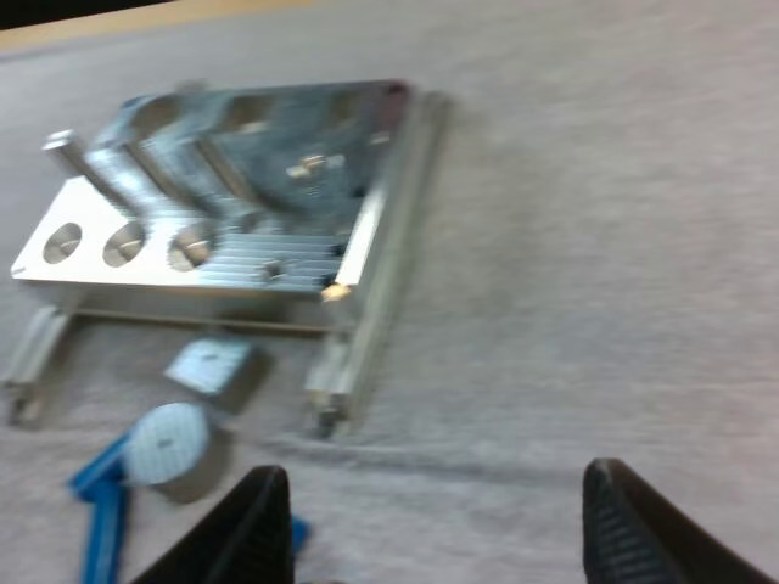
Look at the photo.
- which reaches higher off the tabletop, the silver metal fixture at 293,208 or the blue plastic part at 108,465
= silver metal fixture
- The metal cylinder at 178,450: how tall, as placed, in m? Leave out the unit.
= 0.028
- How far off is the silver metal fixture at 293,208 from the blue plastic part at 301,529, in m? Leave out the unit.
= 0.189
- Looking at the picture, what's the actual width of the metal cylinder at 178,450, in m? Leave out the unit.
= 0.057
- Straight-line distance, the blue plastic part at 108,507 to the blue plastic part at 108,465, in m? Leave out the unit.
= 0.025
